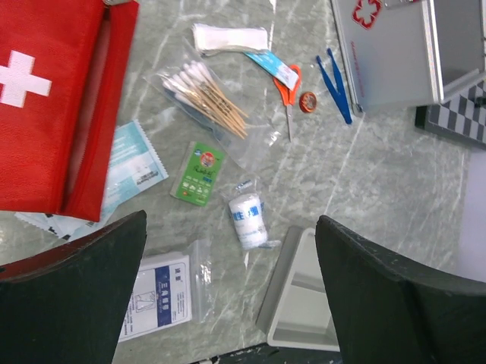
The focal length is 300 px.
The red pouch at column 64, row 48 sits 7 in from the gripper's fingertips.
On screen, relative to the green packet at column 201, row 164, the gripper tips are lower.
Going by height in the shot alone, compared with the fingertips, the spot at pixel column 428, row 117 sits higher.
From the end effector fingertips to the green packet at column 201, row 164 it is 6 in.
